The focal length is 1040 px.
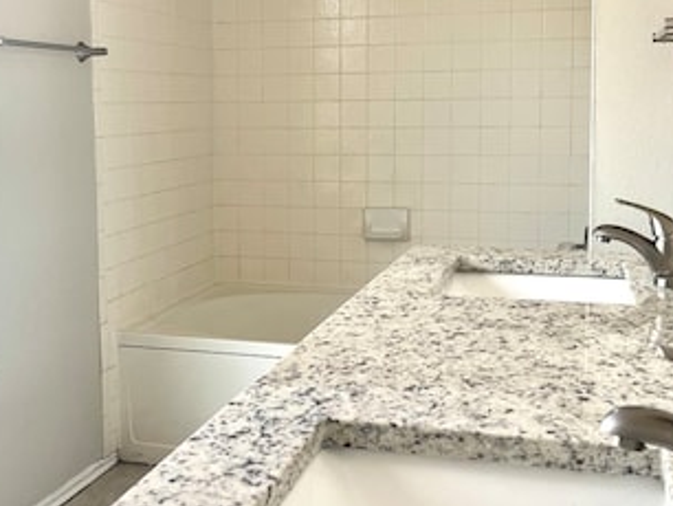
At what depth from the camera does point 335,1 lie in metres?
4.37

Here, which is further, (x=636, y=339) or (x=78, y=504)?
(x=78, y=504)

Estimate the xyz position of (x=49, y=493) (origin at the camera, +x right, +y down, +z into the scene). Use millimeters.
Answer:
(-899, 757, 3201)

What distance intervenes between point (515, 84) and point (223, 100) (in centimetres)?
124

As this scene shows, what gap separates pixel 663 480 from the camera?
108 cm

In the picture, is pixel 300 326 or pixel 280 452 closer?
pixel 280 452

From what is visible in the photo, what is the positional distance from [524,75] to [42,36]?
6.67ft

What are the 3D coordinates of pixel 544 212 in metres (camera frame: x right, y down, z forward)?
(0.83, -0.17, 4.29)

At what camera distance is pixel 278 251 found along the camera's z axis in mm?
4560

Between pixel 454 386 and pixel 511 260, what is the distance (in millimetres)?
1098

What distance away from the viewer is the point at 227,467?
1.01m

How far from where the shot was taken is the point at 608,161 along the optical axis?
9.78ft

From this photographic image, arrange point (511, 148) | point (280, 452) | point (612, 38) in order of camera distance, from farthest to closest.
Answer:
point (511, 148) > point (612, 38) > point (280, 452)

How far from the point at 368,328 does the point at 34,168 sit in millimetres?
1717

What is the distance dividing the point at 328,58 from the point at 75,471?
2.04m

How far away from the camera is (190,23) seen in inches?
167

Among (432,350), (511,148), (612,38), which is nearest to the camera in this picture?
(432,350)

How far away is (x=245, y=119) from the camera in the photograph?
452 centimetres

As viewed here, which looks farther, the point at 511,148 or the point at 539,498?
the point at 511,148

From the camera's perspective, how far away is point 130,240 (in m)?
3.73

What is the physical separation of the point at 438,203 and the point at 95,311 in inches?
62.8

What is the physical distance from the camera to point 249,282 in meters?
4.59

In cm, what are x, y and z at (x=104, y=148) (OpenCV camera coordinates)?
(-79, -36, 346)
